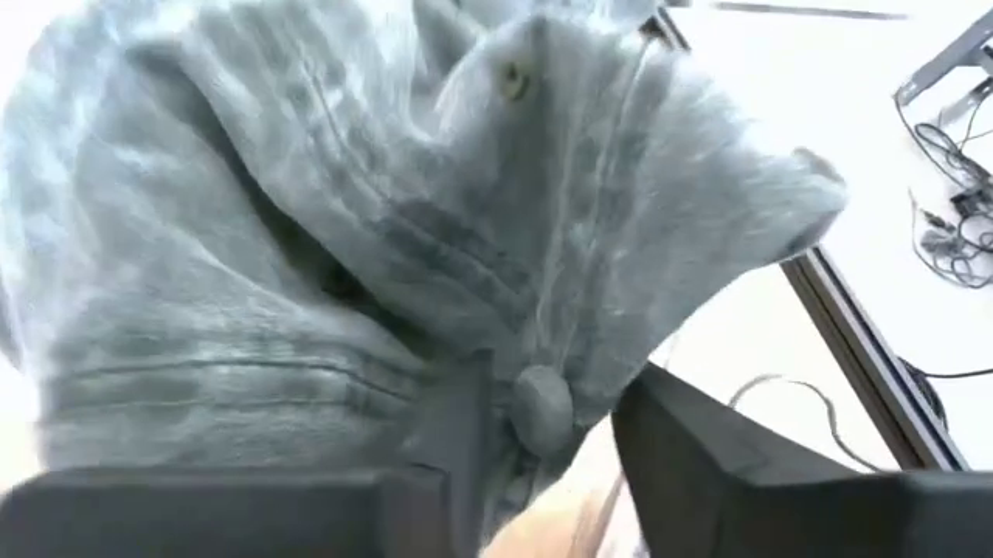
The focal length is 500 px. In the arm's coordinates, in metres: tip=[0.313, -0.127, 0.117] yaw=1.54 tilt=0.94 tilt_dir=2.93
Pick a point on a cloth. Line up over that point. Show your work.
Cloth: pixel (339, 191)
Going straight down, the gripper lands at: (546, 367)
Gap right in the image: about -0.049 m
Gap up in the image: about 0.036 m
Image right, in the arm's axes = (cos(yaw), sin(yaw)) = (cos(1.54), sin(1.54)) = (0.031, 1.000)
Image up, in the arm's axes = (-sin(yaw), cos(yaw)) = (-1.000, 0.031)
Move = gap right * image right + gap up * image up = -0.049 * (0.031, 1.000) + 0.036 * (-1.000, 0.031) = (-0.038, -0.048) m
Goal = tip + move = (0.313, -0.127) + (-0.038, -0.048) = (0.275, -0.175) m
Distance to move = sqrt((-0.038)^2 + (-0.048)^2) = 0.061 m
Lined up to begin with (within 0.02 m)? 0.061 >= 0.02, so no
